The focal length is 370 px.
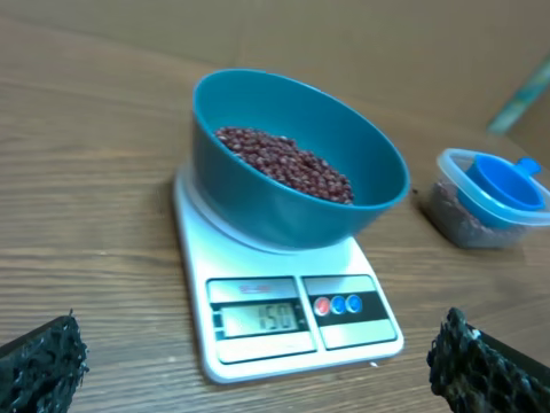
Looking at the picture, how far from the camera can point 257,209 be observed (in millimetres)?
225

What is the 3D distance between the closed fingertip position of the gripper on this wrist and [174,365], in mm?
145

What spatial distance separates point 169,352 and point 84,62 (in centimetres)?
37.3

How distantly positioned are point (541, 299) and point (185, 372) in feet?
1.369

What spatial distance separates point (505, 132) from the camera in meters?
0.941

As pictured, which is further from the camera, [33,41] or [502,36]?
[502,36]

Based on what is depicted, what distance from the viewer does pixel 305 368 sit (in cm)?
23.6

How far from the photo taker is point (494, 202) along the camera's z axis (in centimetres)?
38.8

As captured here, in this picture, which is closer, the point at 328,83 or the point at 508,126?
the point at 328,83

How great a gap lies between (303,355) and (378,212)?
102 mm

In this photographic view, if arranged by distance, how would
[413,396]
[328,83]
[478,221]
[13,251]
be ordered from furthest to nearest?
[328,83]
[478,221]
[413,396]
[13,251]

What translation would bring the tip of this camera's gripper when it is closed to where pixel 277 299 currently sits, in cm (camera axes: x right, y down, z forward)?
(0.5, 3.0, 16.1)

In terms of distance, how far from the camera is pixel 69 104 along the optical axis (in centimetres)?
36.2

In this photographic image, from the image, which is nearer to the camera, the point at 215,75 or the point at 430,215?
the point at 215,75

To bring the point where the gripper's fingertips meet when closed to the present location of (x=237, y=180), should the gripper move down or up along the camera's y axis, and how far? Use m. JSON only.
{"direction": "up", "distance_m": 0.049}

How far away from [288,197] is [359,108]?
53.0 centimetres

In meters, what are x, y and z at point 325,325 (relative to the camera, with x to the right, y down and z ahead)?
(0.035, 0.082, 0.259)

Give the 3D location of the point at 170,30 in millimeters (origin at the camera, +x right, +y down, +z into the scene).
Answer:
(-149, -250, 524)

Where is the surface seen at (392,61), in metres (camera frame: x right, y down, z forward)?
(0.217, -0.268, 0.692)

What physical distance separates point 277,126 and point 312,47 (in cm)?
33.1

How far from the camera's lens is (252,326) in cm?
23.7

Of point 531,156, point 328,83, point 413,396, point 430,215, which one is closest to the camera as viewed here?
point 413,396

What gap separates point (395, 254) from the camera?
0.385m

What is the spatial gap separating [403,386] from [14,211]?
30.0cm

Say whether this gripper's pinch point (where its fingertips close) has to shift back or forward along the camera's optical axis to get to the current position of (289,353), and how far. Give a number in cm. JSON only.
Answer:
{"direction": "forward", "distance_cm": 13.9}

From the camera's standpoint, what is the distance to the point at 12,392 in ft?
0.229

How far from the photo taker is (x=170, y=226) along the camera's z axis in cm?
29.4
